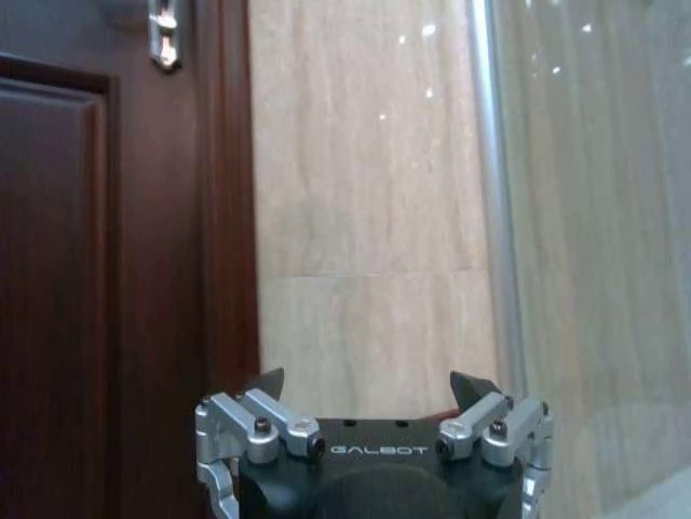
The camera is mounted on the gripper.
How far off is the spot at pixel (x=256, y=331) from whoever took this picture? approximately 526 millimetres
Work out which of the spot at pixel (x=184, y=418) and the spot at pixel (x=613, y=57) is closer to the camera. the spot at pixel (x=184, y=418)
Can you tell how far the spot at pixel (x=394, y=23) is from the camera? approximately 722 millimetres
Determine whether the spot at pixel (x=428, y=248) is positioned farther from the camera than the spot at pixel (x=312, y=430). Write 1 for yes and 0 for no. 1
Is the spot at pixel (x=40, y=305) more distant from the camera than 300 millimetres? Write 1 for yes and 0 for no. 1
